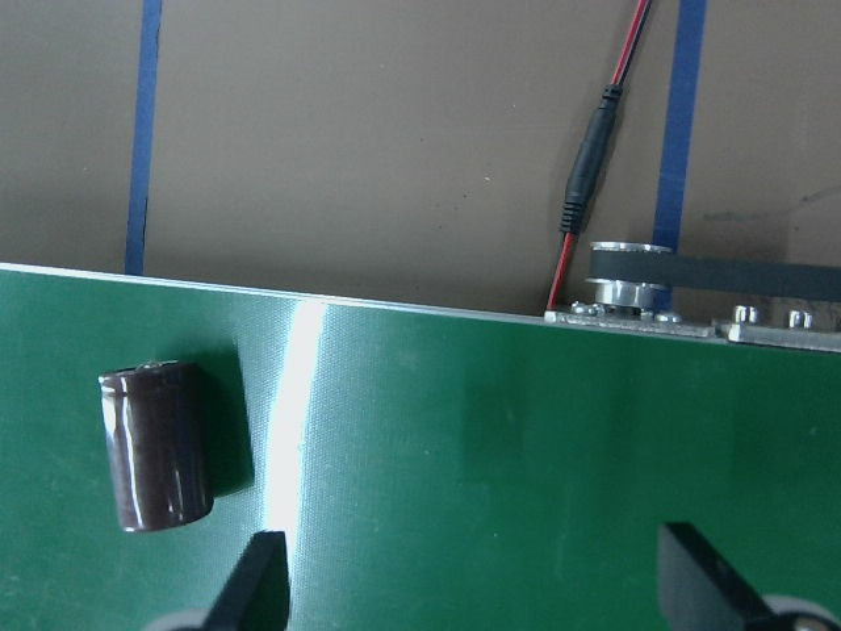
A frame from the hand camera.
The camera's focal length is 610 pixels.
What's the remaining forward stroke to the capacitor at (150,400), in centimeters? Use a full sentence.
Only counting the approach direction, the capacitor at (150,400) is forward of the fingertip plane by 4.8 cm.

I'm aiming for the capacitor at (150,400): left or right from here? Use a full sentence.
The side of the gripper that the capacitor at (150,400) is on is the left.

